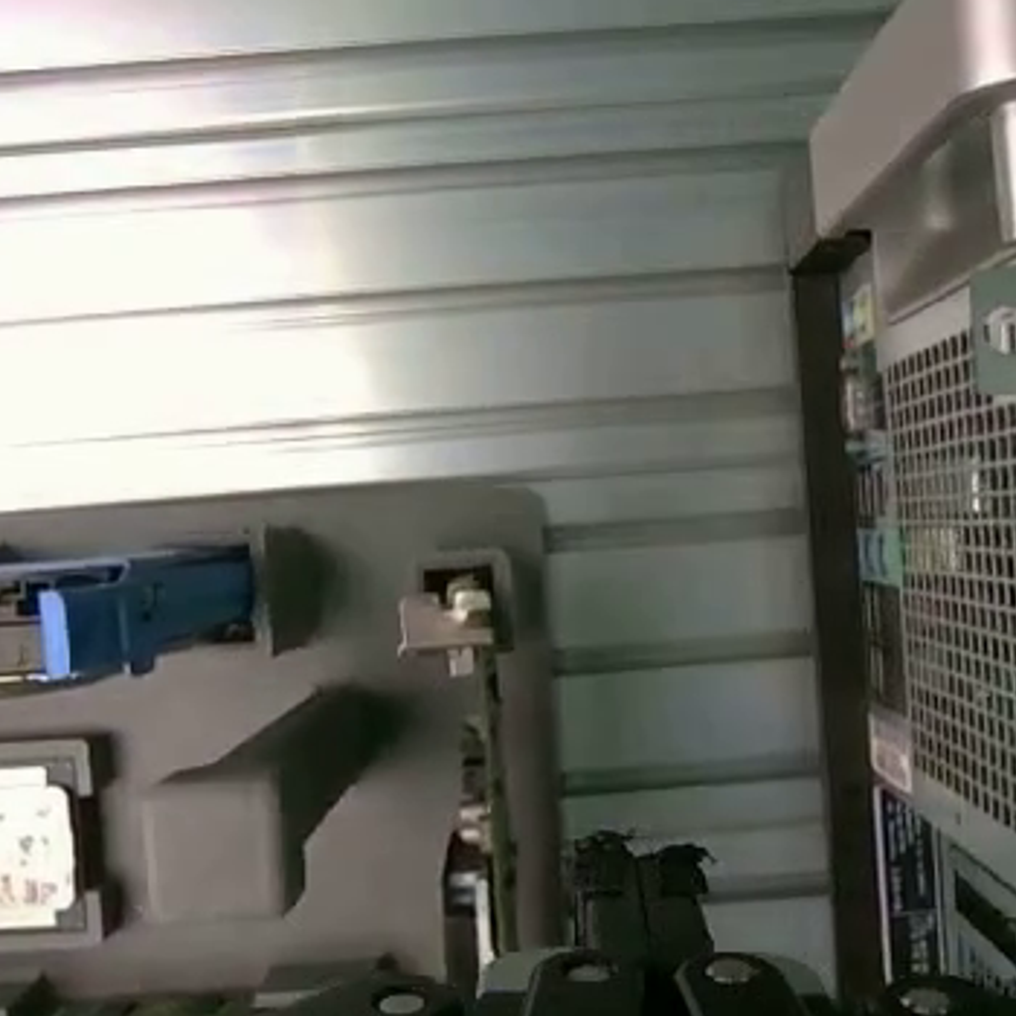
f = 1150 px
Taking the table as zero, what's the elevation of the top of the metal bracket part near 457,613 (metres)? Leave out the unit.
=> 0.125
